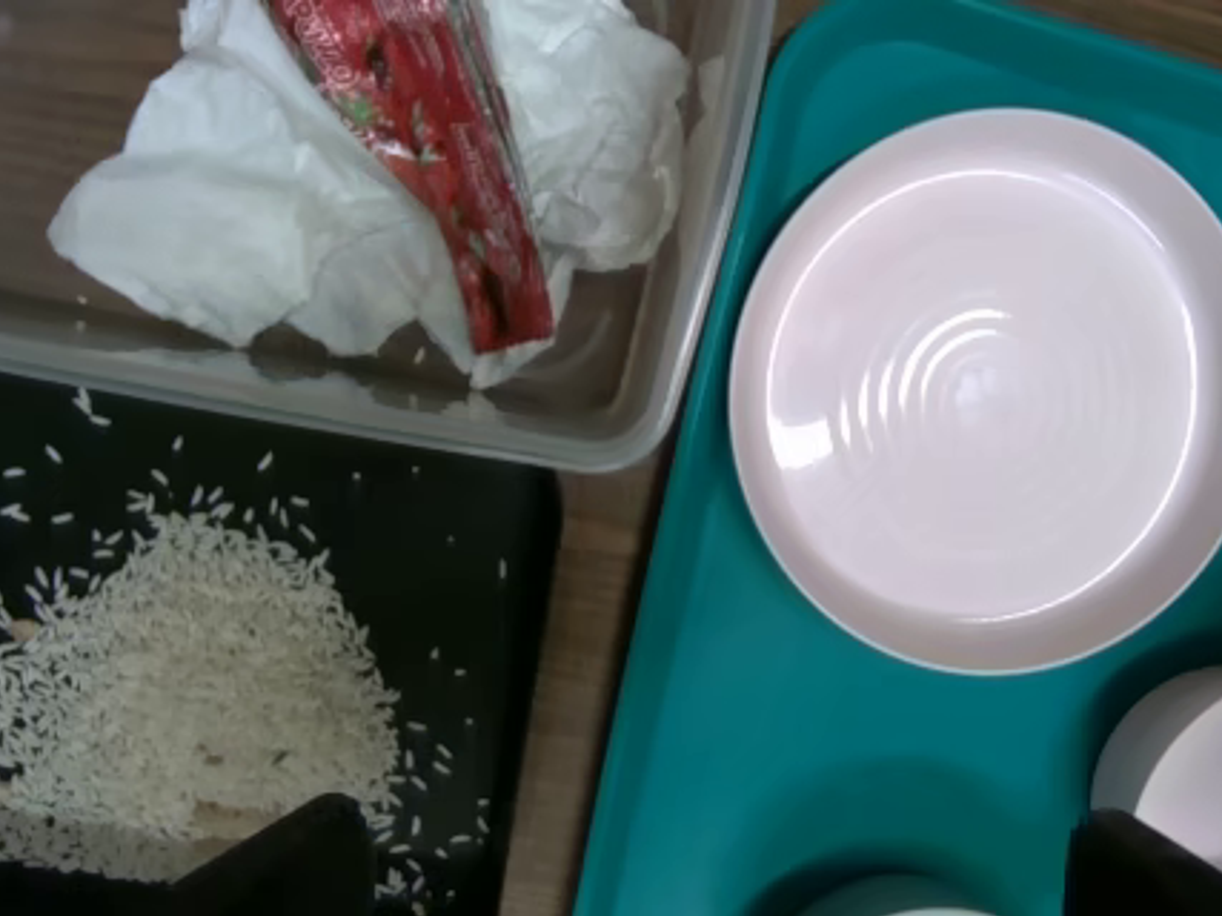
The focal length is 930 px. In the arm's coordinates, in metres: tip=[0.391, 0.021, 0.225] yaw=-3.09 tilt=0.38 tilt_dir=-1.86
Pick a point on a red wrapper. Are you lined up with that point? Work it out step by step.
Red wrapper: pixel (470, 201)
Going straight down, the gripper lands at: (635, 549)
Error right in the picture ≈ -0.049 m
Error up in the picture ≈ 0.106 m
Picture right, in the arm's axes = (cos(yaw), sin(yaw)) = (cos(-3.09), sin(-3.09)) = (-0.999, -0.052)
Picture up, in the arm's axes = (-sin(yaw), cos(yaw)) = (0.052, -0.999)
Move = error right × picture right + error up × picture up = -0.049 × (-0.999, -0.052) + 0.106 × (0.052, -0.999) = (0.054, -0.103) m
New position = tip + move = (0.391, 0.021) + (0.054, -0.103) = (0.445, -0.082) m
Length of the move = √(0.054² + (-0.103)²) = 0.116 m
Lined up (within 0.02 m)? 0.116 ≥ 0.02, so no
